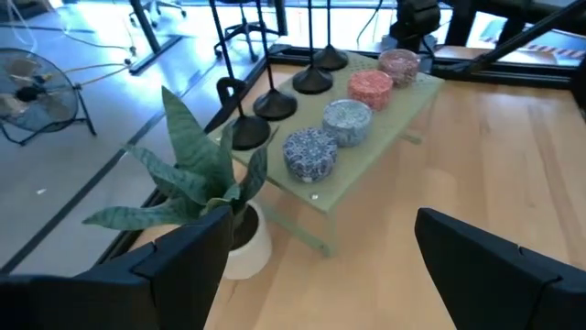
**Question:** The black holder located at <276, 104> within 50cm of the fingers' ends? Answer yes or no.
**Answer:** Yes.

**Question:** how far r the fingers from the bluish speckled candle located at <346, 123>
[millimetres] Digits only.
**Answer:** 267

